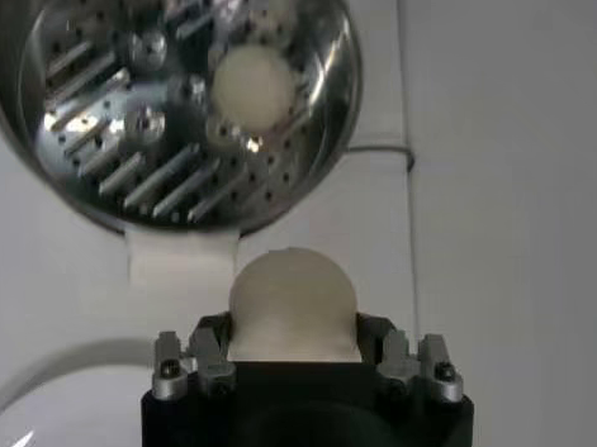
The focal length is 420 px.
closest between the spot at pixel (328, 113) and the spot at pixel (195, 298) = spot at pixel (328, 113)
